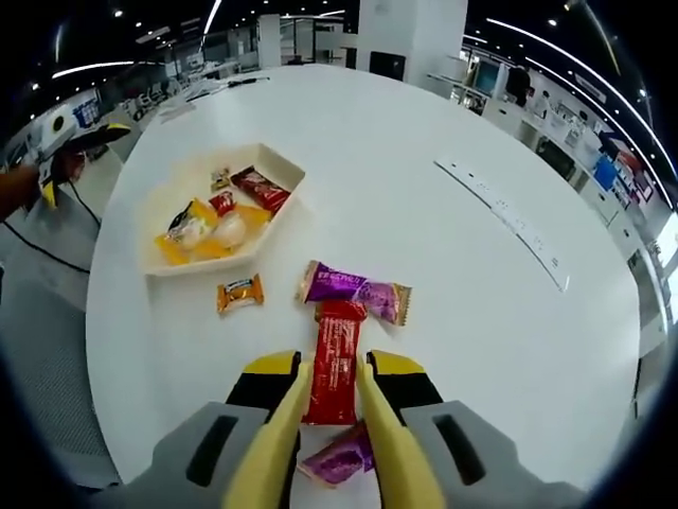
### In this picture, how far from the camera is the spot at x=204, y=172? Tell me briefly.
Around 0.27 metres.

### In this picture, how far from the camera is the spot at x=443, y=83? Tell me briefly.
Around 2.02 metres.

### In this picture, how far from the camera is the spot at x=396, y=259? Tell me briefly.
Around 0.21 metres.

### In this picture, how far from the camera is the spot at x=227, y=325? Tell me briefly.
Around 0.16 metres.

